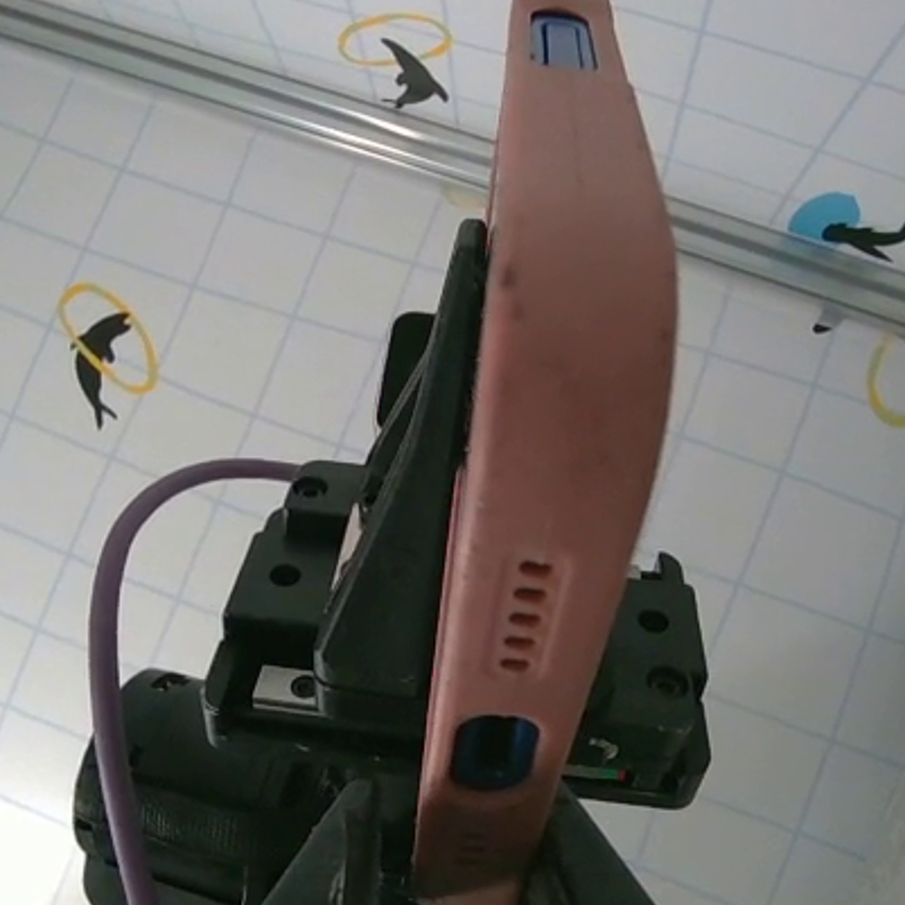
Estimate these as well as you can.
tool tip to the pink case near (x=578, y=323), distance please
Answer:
Around 6.4 centimetres, I'd say.
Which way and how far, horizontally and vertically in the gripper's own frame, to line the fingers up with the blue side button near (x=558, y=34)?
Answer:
It's 0.9 centimetres right and 7.6 centimetres up.
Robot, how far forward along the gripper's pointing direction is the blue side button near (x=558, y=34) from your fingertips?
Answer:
That'd be 2.0 centimetres.
